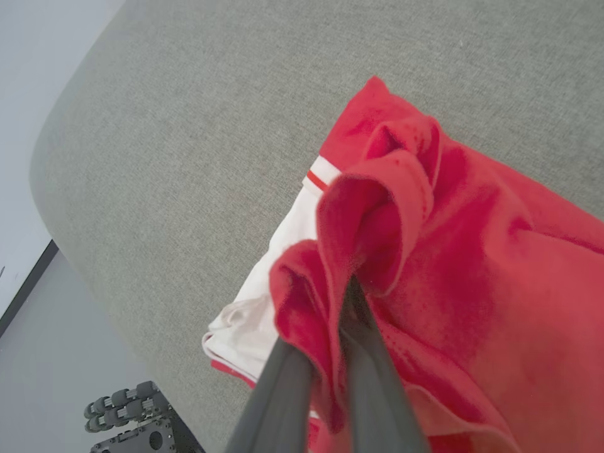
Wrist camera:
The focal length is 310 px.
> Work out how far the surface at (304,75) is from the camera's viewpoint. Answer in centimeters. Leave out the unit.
21.5
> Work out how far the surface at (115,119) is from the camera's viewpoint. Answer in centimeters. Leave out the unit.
30.1
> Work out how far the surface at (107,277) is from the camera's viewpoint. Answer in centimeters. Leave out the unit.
26.9
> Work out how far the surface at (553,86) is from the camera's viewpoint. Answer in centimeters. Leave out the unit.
15.0
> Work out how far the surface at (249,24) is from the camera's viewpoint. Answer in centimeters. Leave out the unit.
25.6
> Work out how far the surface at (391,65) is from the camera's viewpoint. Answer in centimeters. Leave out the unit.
19.0
